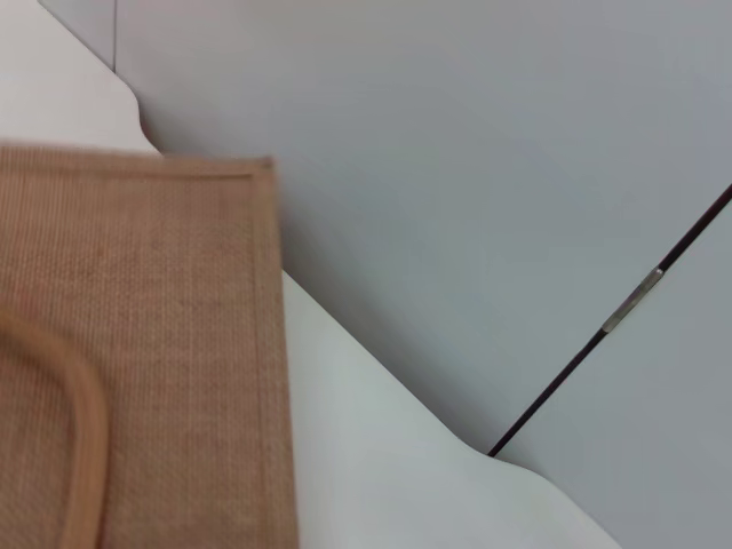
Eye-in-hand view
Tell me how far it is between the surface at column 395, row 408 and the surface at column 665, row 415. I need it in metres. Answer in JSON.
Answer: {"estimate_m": 0.152}
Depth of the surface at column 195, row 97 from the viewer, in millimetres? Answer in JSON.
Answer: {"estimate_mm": 488}
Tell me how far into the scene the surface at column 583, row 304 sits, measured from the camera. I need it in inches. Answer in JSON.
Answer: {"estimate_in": 13.4}
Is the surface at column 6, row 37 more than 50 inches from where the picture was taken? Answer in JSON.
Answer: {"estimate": false}
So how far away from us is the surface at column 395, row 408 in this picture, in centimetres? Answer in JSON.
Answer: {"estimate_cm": 41.9}
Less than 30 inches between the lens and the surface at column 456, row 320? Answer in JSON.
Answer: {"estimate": true}
